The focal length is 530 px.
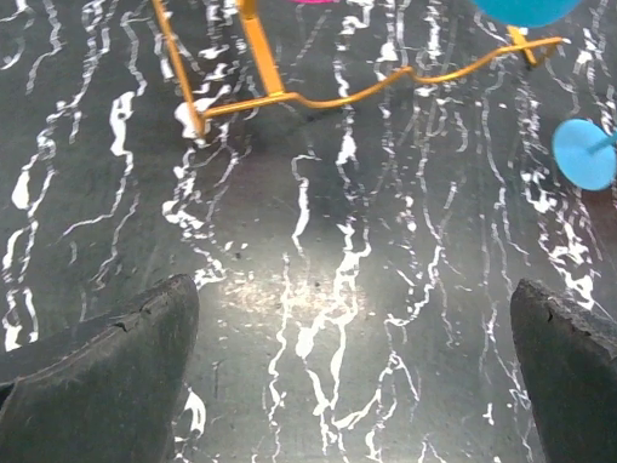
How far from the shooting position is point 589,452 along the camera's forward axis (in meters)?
0.092

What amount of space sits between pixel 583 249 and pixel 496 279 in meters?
0.101

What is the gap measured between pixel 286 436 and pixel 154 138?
0.792ft

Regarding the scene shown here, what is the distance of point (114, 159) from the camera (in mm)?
402

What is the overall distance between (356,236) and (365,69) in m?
0.156

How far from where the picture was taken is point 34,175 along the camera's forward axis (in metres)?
0.388

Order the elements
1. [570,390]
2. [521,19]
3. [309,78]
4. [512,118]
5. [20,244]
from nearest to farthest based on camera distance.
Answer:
[570,390] → [521,19] → [20,244] → [309,78] → [512,118]

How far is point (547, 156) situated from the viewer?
0.483 meters

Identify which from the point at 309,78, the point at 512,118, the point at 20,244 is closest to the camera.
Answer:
the point at 20,244

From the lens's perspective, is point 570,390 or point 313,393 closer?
point 570,390

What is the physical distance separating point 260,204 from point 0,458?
0.346 meters

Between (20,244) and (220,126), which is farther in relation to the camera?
(220,126)

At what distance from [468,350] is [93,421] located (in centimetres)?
36.9

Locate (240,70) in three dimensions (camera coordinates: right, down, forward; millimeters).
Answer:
(-55, -133, 440)

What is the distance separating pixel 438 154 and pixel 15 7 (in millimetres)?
355

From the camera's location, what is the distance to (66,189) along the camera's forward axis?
1.277ft

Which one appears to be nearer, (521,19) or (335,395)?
(521,19)

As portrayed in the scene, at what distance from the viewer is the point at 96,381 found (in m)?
0.097

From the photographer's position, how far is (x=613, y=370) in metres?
0.082

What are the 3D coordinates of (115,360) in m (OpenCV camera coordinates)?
(-0.036, 0.025, 0.104)

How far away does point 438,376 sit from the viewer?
1.339 ft

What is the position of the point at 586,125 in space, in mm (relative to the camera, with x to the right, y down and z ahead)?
(281, -107, 501)

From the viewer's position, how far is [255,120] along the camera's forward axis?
0.432 m
